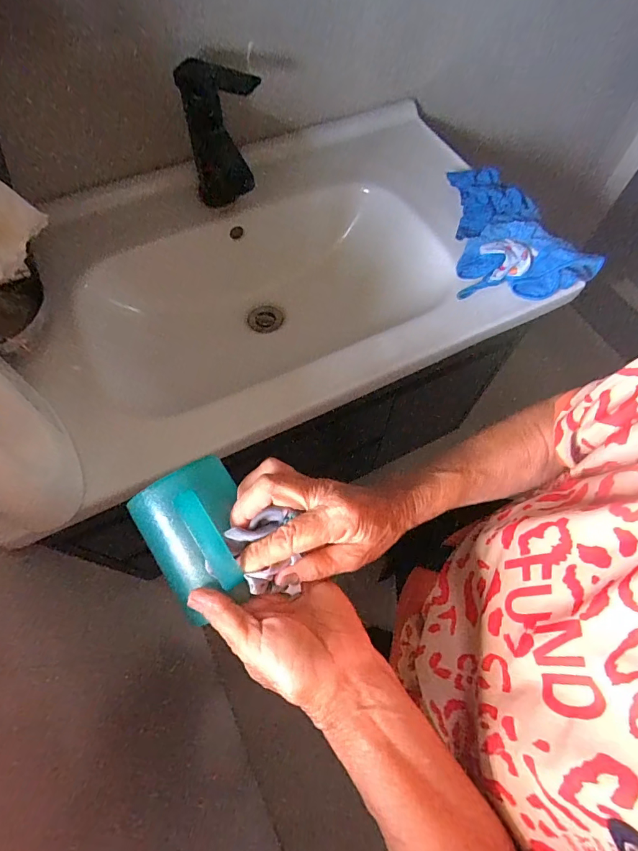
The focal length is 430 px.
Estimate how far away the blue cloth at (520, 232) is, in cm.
61.2
